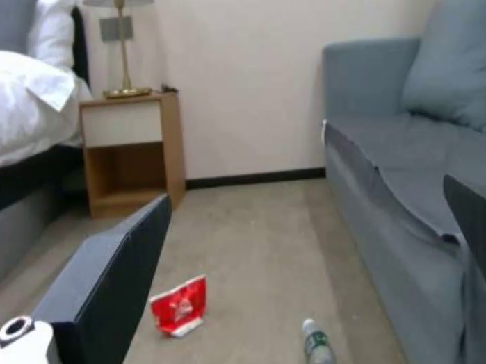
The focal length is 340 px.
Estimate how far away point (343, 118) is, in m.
1.625
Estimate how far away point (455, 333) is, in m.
0.507
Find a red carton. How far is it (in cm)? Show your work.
Location: (179, 305)
Edge pixels: (155, 322), (206, 298)
Size in pixels = sqrt((206 - 155)^2 + (322 - 298)^2) = 56 px
Real size: about 14.0 cm
Depth = focal length * real size / size in pixels = 340 * 14.0 / 56 = 85.0 cm
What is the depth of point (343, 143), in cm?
120.7
